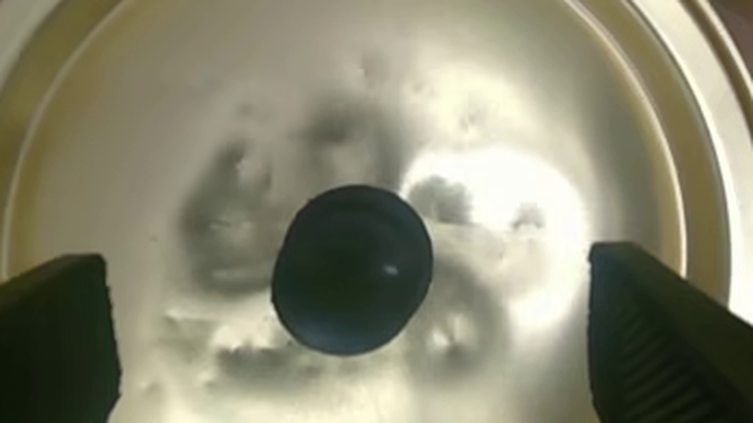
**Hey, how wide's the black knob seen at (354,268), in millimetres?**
~26 millimetres

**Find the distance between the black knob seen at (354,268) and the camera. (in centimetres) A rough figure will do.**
~14 centimetres

